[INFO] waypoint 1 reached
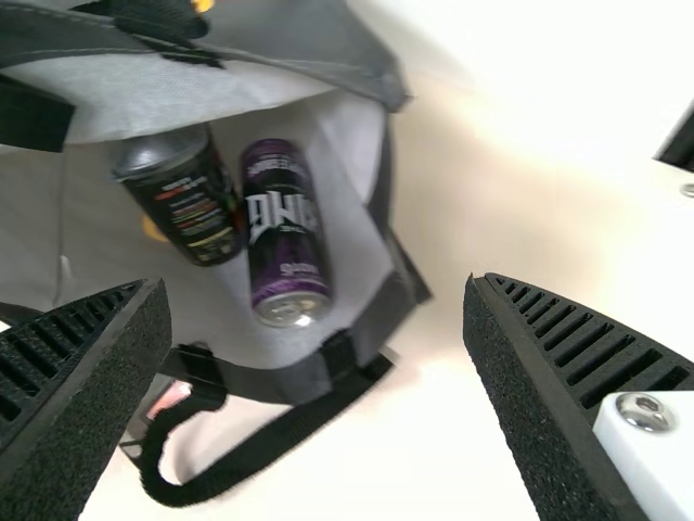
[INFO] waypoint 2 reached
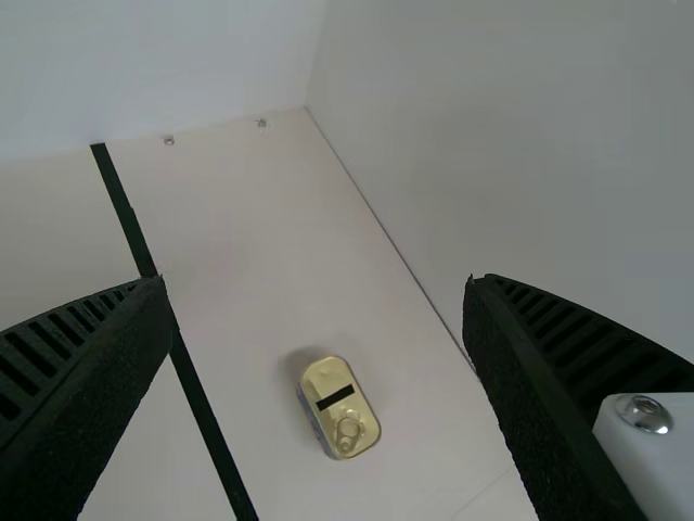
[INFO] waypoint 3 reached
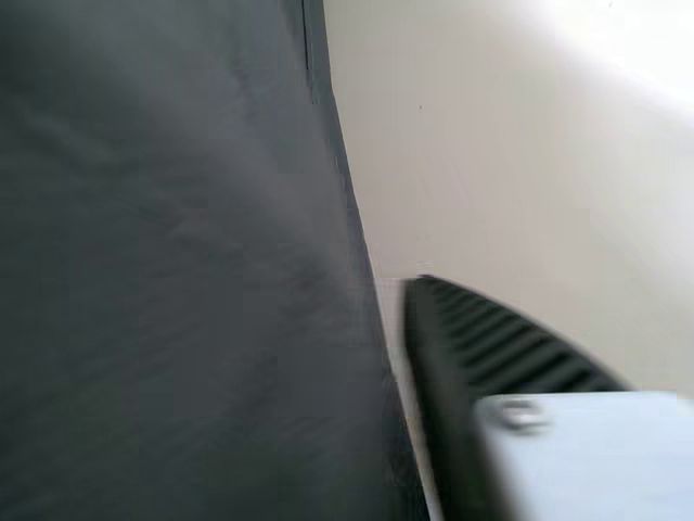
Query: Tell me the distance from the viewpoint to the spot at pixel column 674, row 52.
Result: 0.173 metres.
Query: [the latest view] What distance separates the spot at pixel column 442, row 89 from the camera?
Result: Its depth is about 0.187 metres.
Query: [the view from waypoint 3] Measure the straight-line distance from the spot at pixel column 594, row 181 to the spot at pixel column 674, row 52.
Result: I'd say 0.072 metres.
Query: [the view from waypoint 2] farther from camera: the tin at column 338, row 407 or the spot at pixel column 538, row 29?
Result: The tin at column 338, row 407 is the more distant one.
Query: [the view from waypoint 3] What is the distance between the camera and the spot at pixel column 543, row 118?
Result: 0.172 metres.
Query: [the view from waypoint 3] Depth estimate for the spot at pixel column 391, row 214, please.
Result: Looks like 0.168 metres.
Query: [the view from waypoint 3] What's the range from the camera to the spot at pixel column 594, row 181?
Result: Estimated at 0.157 metres.
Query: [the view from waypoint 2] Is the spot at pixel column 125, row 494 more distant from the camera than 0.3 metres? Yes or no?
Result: yes
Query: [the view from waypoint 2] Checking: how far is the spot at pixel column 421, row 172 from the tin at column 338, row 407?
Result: I'd say 0.287 metres.
